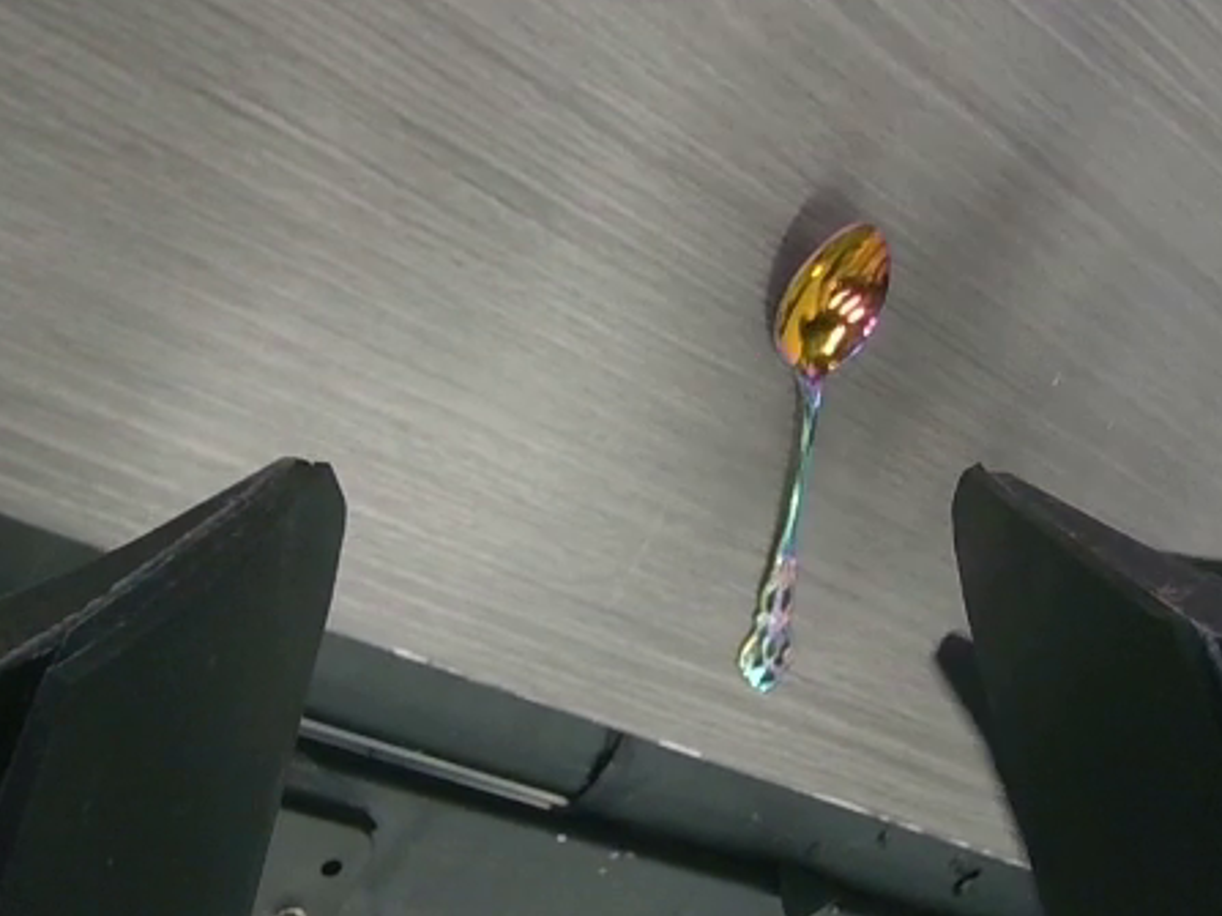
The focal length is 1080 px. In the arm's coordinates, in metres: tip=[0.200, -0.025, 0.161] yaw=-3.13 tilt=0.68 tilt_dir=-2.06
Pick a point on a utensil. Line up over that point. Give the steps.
Utensil: pixel (826, 313)
Where the gripper would land: (445, 271)
Offset right in the picture ≈ 0.105 m
Offset up in the picture ≈ -0.015 m
Picture right, in the arm's axes = (cos(yaw), sin(yaw)) = (cos(-3.13), sin(-3.13)) = (-1.000, -0.012)
Picture up, in the arm's axes = (-sin(yaw), cos(yaw)) = (0.012, -1.000)
Move = offset right × picture right + offset up × picture up = 0.105 × (-1.000, -0.012) + (-0.015) × (0.012, -1.000) = (-0.105, 0.014) m
New position = tip + move = (0.200, -0.025) + (-0.105, 0.014) = (0.095, -0.011) m
Length of the move = √((-0.105)² + 0.014²) = 0.106 m
Lined up to begin with (within 0.02 m)? 0.106 ≥ 0.02, so no
